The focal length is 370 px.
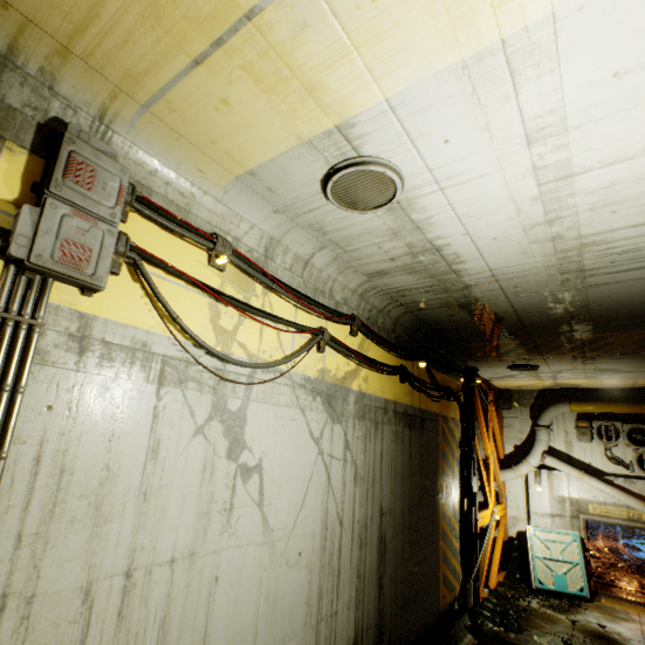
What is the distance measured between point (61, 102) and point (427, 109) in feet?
9.65

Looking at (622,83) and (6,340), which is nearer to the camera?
(6,340)

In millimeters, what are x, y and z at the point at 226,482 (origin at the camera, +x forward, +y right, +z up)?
(3941, -1052, -1752)

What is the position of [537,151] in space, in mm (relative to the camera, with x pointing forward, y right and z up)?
(3521, 1898, 1505)

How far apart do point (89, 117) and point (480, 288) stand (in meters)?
5.77

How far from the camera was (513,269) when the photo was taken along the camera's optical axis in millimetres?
5722

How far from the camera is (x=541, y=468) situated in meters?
14.8

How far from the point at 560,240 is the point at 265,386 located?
410 centimetres

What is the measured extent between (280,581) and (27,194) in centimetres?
478

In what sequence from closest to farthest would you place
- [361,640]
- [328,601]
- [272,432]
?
[272,432]
[328,601]
[361,640]

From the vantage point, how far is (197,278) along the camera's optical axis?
13.0 feet

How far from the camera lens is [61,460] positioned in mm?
2703

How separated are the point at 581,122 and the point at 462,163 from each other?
90cm

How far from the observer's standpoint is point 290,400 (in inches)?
196

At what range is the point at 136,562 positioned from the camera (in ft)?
10.0

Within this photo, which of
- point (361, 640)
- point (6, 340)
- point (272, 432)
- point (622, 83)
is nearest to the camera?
point (6, 340)

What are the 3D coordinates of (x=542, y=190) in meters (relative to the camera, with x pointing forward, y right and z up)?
(4.01, 2.22, 1.33)

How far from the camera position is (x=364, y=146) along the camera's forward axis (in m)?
3.56

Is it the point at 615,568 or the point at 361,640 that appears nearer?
the point at 361,640

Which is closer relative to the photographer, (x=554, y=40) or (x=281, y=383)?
(x=554, y=40)

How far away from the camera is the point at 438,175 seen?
3.87 m

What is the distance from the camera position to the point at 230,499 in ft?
13.0

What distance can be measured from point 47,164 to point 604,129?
14.6 ft
